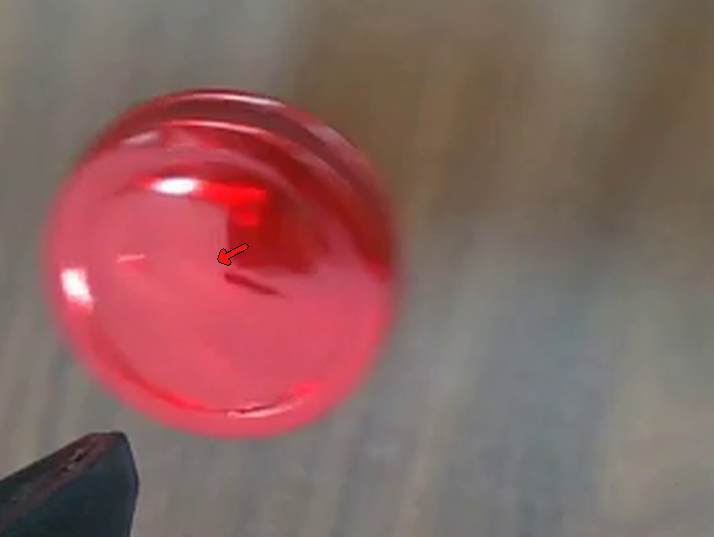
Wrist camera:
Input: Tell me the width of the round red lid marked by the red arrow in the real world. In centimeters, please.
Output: around 6.2 cm
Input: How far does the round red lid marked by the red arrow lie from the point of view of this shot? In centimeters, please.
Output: around 17.9 cm
